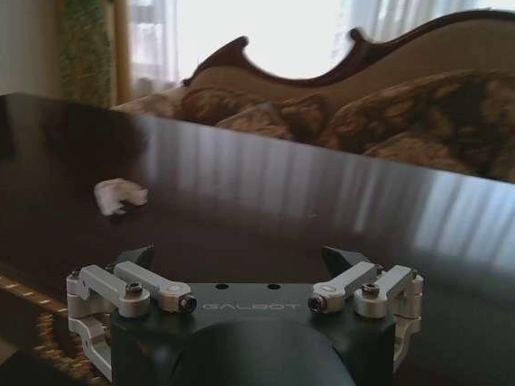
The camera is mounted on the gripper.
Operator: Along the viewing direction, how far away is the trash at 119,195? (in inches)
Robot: 15.7in.
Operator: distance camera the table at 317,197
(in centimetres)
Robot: 45.1cm.
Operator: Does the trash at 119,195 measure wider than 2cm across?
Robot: Yes.
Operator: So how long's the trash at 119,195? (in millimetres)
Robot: 58mm.
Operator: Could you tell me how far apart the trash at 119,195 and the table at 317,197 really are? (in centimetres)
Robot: 24.3cm.
